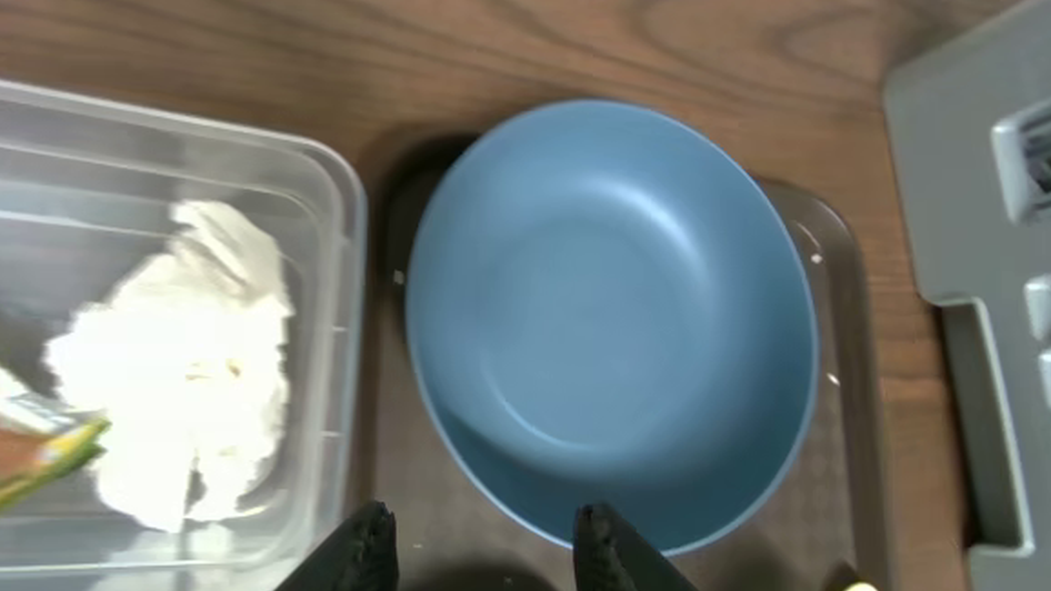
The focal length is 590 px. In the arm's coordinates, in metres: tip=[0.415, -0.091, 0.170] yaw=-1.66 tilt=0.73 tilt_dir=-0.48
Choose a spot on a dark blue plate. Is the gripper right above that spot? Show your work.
Dark blue plate: at (611, 315)
Spot straight below the gripper: (350, 477)
Offset right in the picture: about 0.128 m
Offset up in the picture: about 0.081 m
Picture right, in the arm's axes = (cos(yaw), sin(yaw)) = (cos(-1.66), sin(-1.66)) = (-0.089, -0.996)
Picture up, in the arm's axes = (-sin(yaw), cos(yaw)) = (0.996, -0.089)
Move = offset right * picture right + offset up * picture up = 0.128 * (-0.089, -0.996) + 0.081 * (0.996, -0.089) = (0.069, -0.135) m
New position = tip + move = (0.415, -0.091) + (0.069, -0.135) = (0.484, -0.226) m
Distance to move = sqrt(0.069^2 + (-0.135)^2) = 0.152 m
Lined up (within 0.02 m)? 0.152 >= 0.02, so no
